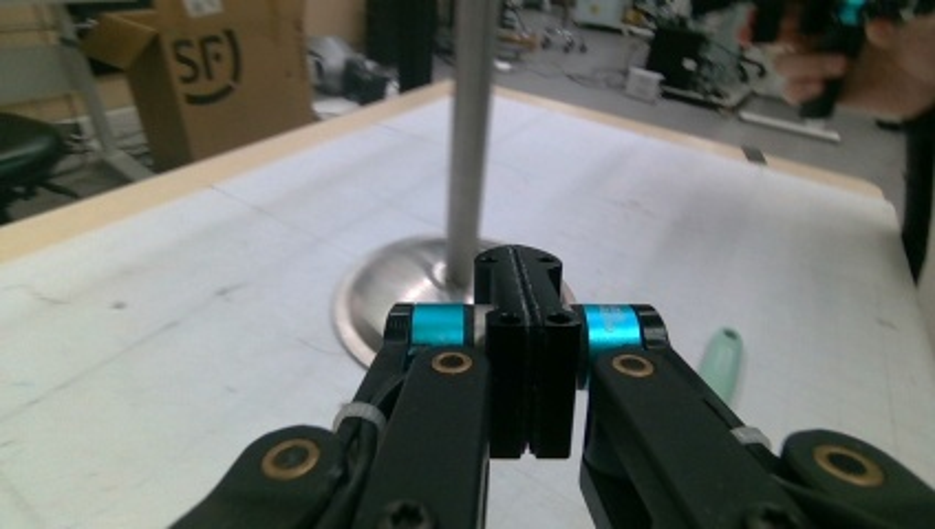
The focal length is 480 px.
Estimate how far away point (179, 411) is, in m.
0.220
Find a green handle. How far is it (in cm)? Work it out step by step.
Pixel: (724, 362)
Opposite edges: (702, 359), (738, 368)
Span in the image = sqrt((738 - 702)**2 + (368 - 359)**2) = 37 px
Real span ~ 2.0 cm
Depth = focal length * real span / span in the image = 480 * 2.0 / 37 = 25.9 cm
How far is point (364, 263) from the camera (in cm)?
31.5
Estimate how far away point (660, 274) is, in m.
0.341
